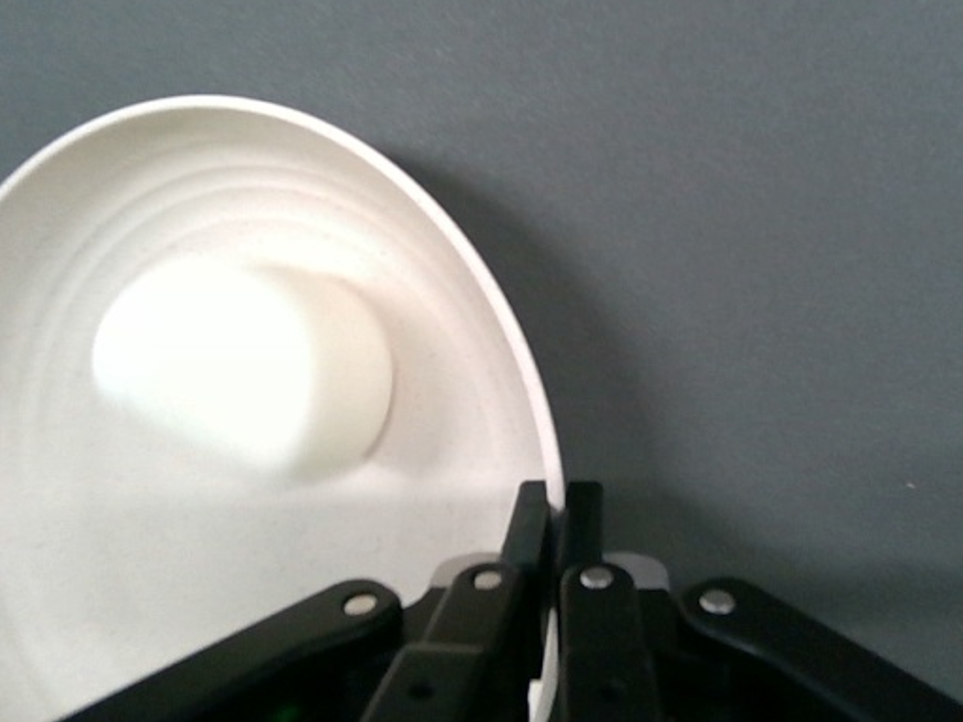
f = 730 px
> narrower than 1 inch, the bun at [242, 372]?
no
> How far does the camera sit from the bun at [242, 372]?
about 6.6 inches
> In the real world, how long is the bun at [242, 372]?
about 3.0 inches
